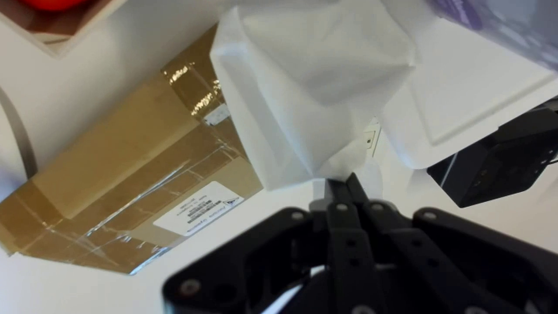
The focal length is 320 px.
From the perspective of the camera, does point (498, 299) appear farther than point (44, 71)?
No

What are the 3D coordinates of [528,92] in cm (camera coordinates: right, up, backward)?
(17.1, 4.5, -22.1)

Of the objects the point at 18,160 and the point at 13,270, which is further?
the point at 13,270

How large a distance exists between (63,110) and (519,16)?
0.982 feet

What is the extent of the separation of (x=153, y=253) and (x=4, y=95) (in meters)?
0.190

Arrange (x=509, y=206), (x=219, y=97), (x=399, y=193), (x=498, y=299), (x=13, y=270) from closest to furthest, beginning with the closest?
(x=498, y=299) → (x=219, y=97) → (x=13, y=270) → (x=399, y=193) → (x=509, y=206)

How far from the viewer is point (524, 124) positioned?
1.217 feet

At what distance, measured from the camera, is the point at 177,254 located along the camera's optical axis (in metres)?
0.442

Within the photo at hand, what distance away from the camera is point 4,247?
0.264 m

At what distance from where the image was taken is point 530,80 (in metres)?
0.218

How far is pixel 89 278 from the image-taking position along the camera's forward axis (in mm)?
422

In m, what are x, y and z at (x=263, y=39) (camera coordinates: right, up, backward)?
(-0.009, 0.057, -0.155)

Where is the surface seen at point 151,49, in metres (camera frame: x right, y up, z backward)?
(-0.100, 0.084, -0.246)

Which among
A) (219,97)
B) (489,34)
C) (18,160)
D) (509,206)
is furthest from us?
(509,206)

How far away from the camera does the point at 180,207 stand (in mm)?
296

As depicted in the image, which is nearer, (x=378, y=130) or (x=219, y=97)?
(x=219, y=97)

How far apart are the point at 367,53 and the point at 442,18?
0.204 ft

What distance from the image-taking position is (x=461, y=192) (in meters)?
0.416

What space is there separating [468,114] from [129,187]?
0.262 meters

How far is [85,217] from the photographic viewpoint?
10.35 inches

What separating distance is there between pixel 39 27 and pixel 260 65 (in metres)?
0.126

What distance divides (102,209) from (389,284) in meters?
0.247

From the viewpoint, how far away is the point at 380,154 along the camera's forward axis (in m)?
0.417
